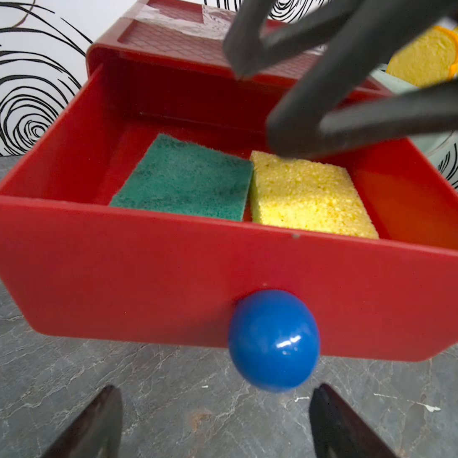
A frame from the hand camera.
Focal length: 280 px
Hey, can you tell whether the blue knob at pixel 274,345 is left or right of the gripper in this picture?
right
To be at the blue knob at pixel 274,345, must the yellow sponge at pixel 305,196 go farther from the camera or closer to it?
closer
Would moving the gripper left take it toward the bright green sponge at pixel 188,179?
yes
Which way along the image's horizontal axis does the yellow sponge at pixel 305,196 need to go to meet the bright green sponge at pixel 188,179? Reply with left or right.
left
